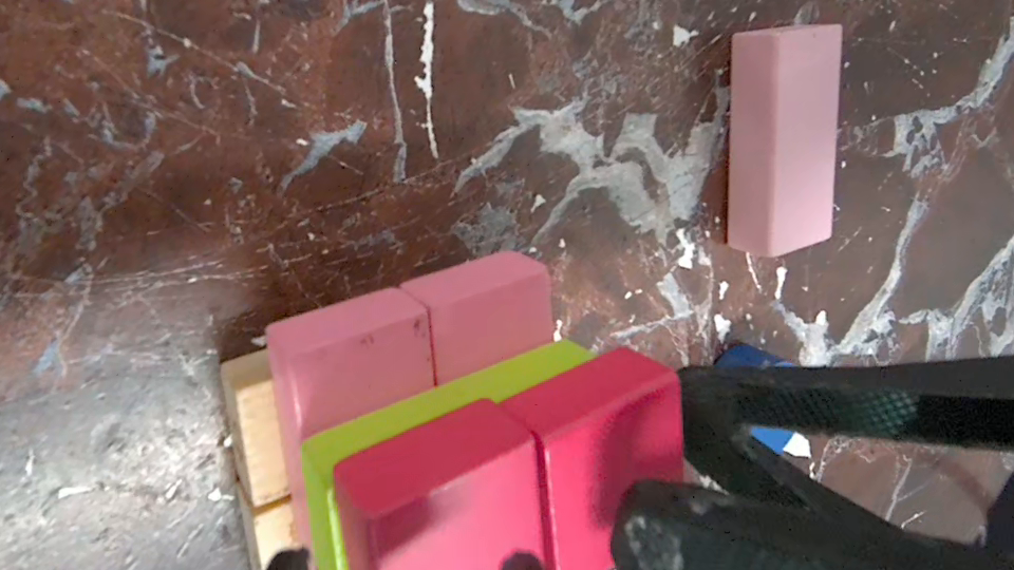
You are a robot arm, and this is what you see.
<question>Suppose I rotate this shot 90° clockwise to make it portrait. Will the pink bar @ 790,59 sit higher or lower in the frame than the red cube @ 600,416?</question>
<answer>Lower</answer>
<question>Reading the picture downward from its upper edge, which comes last, the pink bar @ 790,59 or the lime-green bar @ 501,381?</question>
<answer>The lime-green bar</answer>
<question>Would the pink bar @ 790,59 need a longer hook than the red cube @ 600,416 to pull it in to the camera?</question>
<answer>Yes</answer>
<question>Sweeping the red cube @ 600,416 closer to the pink bar @ 790,59: fingers go on which side of the red cube @ 600,416, left or right, in the camera view?</question>
<answer>Left</answer>
<question>With only the camera's flash as light, would the red cube @ 600,416 receive less flash light than the pink bar @ 790,59?</question>
<answer>No</answer>
<question>If your eyes travel up the frame, which of the pink bar @ 790,59 or the lime-green bar @ 501,381 is the final one they meet?</question>
<answer>The pink bar</answer>
